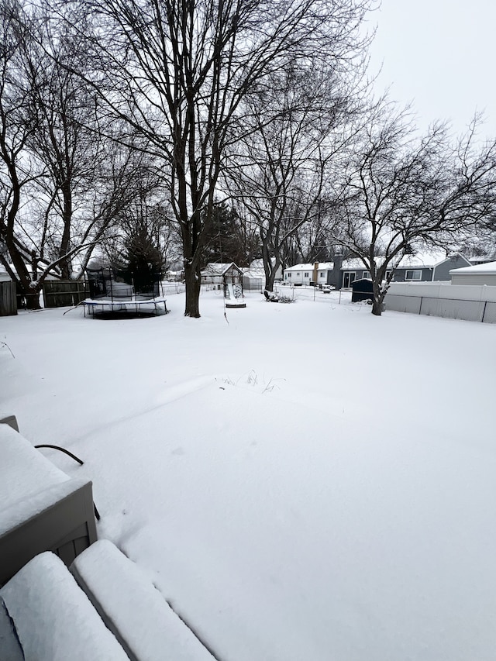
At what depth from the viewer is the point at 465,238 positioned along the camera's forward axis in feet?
42.5

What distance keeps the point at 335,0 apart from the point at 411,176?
7.36 m

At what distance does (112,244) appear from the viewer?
67.6 ft

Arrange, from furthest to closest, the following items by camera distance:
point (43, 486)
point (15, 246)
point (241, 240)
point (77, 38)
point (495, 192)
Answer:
point (241, 240) → point (15, 246) → point (495, 192) → point (77, 38) → point (43, 486)

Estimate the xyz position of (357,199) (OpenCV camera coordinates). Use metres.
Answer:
(5.21, -6.23, 13.82)

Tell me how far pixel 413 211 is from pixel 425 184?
1104mm

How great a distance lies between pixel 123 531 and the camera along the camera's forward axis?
177 cm

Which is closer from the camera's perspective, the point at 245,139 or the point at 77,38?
the point at 77,38

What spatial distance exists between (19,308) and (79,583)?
54.7ft

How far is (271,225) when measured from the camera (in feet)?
60.8

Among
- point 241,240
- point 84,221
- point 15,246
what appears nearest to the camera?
point 15,246

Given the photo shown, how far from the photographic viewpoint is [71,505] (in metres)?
1.35

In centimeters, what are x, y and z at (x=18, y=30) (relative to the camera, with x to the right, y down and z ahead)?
(-586, -768, 744)

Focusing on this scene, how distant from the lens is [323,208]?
39.6 ft

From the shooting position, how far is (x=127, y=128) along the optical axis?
10.1 m

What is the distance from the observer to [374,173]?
13.2m

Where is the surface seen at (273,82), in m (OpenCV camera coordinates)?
(0.70, -6.92, 8.12)

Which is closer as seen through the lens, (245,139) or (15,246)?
(245,139)

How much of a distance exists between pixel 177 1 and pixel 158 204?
5.46m

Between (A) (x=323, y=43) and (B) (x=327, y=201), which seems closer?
(A) (x=323, y=43)

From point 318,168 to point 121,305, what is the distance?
43.1 ft

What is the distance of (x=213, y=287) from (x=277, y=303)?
17255 millimetres

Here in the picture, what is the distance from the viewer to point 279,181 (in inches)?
816
